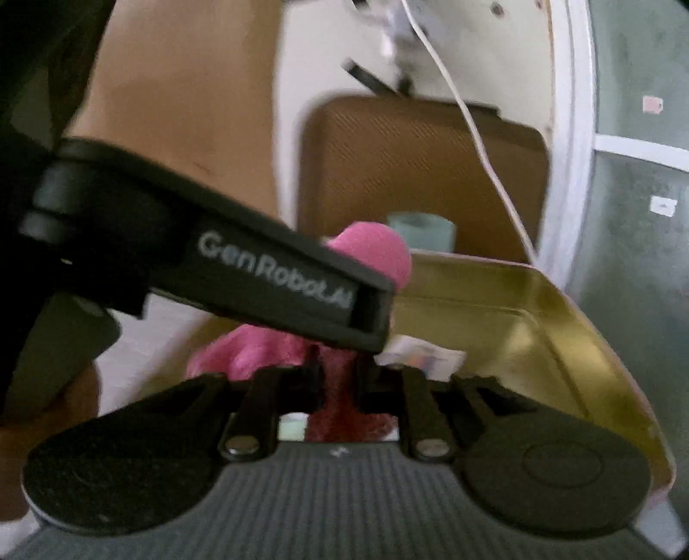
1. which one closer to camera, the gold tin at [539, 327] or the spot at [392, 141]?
the gold tin at [539, 327]
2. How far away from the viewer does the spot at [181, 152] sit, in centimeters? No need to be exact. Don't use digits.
thirty-nine centimetres
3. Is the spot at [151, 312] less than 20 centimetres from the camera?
nope
